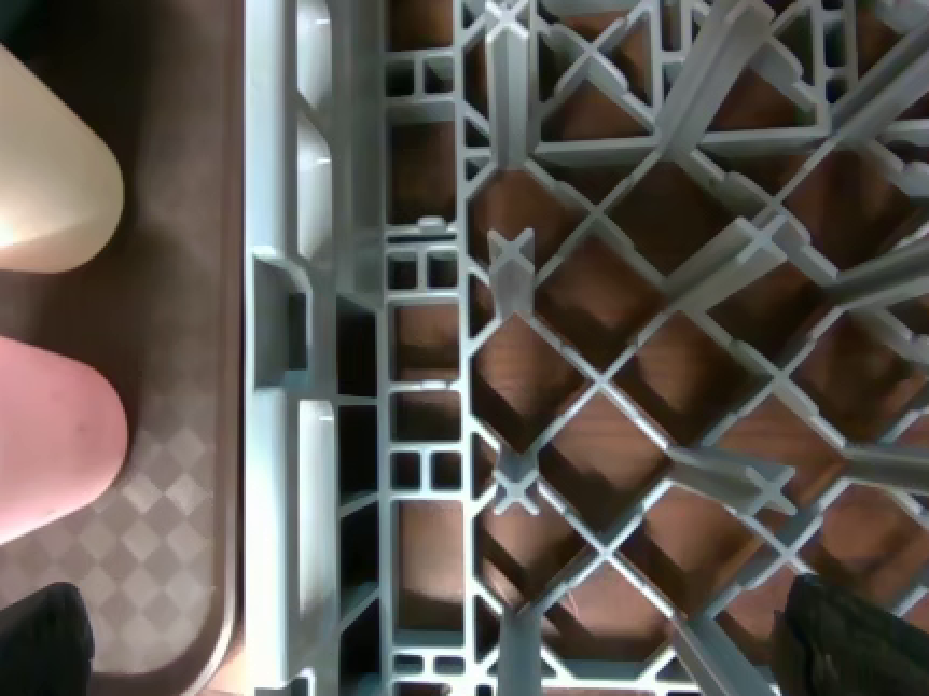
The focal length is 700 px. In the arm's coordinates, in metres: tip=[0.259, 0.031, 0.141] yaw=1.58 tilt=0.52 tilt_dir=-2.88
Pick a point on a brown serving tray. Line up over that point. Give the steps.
Brown serving tray: at (136, 61)
Going straight down, the gripper lands at: (480, 522)
Offset right in the image: about -0.131 m
Offset up in the image: about 0.171 m
Image right, in the arm's axes = (cos(yaw), sin(yaw)) = (cos(1.58), sin(1.58)) = (-0.009, 1.000)
Image up, in the arm's axes = (-sin(yaw), cos(yaw)) = (-1.000, -0.009)
Move = offset right * image right + offset up * image up = -0.131 * (-0.009, 1.000) + 0.171 * (-1.000, -0.009) = (-0.170, -0.133) m
Goal = tip + move = (0.259, 0.031) + (-0.170, -0.133) = (0.089, -0.102) m
Distance to move = sqrt((-0.170)^2 + (-0.133)^2) = 0.216 m
Lined up before the move (within 0.02 m)? 0.216 >= 0.02, so no
